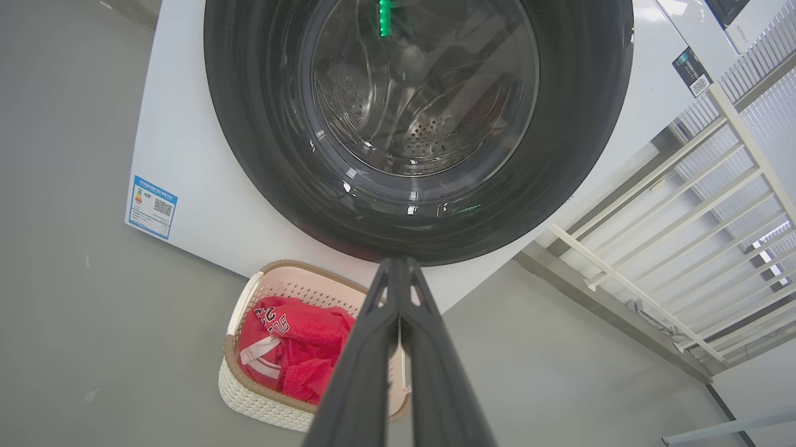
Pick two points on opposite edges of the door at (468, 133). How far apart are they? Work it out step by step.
True span ≈ 48.2 cm
Edges: (224, 133), (610, 133)
Apparent span = 610 - 224 = 386 px
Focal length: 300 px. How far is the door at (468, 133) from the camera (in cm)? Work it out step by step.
Distance = focal length * true span / apparent span = 300 * 48.2 / 386 = 37.5 cm
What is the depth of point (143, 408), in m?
0.384
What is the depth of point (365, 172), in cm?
47.9
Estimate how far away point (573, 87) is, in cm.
34.8
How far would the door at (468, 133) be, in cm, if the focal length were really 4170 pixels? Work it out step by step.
Distance = focal length * true span / apparent span = 4170 * 48.2 / 386 = 520.7 cm
